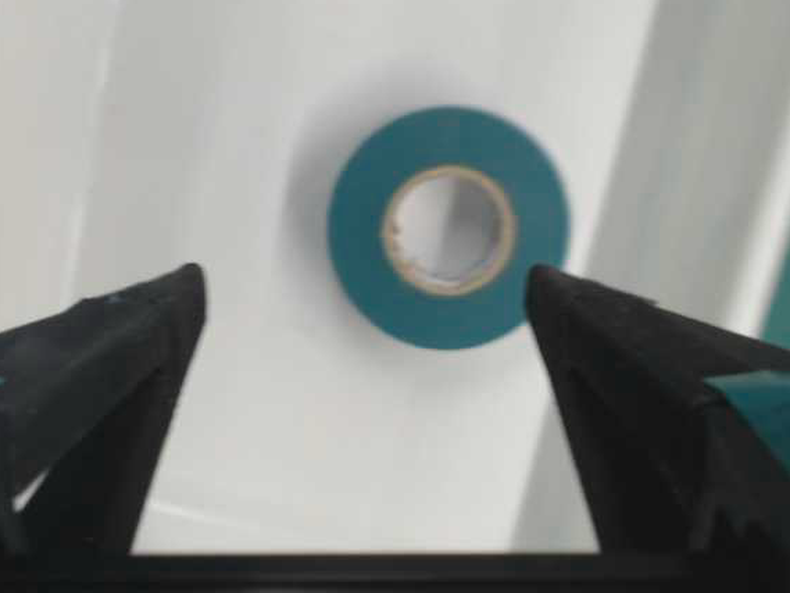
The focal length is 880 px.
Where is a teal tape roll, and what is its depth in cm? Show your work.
Pixel: (461, 138)
Opposite edges: (381, 326), (510, 125)
Span in pixels = sqrt((510 - 381)**2 + (326 - 125)**2) = 239 px
Real span ~ 7.0 cm
Distance from the camera = focal length * real span / span in pixels = 880 * 7.0 / 239 = 25.8 cm
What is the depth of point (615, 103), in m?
0.271
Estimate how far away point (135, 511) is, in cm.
13.2
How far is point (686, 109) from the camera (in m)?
0.268
